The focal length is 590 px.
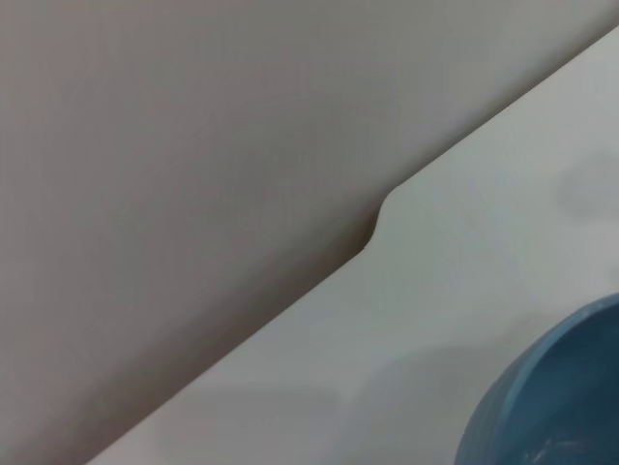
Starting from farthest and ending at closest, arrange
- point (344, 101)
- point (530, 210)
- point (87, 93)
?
point (530, 210) → point (344, 101) → point (87, 93)

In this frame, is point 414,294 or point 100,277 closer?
point 100,277

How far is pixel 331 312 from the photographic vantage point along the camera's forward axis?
0.377 metres

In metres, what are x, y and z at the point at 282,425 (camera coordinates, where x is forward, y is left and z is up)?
(0.332, 0.011, -0.107)

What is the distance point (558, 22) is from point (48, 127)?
0.421 meters

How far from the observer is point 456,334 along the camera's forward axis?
0.364 m

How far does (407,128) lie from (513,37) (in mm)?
116

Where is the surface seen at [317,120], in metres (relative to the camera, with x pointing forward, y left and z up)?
(0.337, -0.008, 0.065)

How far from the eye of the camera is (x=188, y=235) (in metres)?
0.316

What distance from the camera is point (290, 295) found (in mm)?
433

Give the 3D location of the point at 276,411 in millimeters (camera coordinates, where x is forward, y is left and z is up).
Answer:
(337, 15, -101)

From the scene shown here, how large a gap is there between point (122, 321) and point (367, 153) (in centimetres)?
18.9

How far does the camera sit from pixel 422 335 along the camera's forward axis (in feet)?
1.195

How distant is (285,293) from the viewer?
42.7cm

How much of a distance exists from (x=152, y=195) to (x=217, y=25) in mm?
84

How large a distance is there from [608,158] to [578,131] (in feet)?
0.113

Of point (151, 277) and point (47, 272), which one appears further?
point (151, 277)

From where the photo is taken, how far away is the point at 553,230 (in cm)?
41.4

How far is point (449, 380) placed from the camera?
1.135 feet

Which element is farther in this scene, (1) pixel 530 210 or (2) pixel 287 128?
(1) pixel 530 210

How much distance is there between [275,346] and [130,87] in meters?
0.187

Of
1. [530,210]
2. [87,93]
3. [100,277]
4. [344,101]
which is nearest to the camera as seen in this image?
[87,93]

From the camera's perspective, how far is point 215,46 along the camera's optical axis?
0.254m
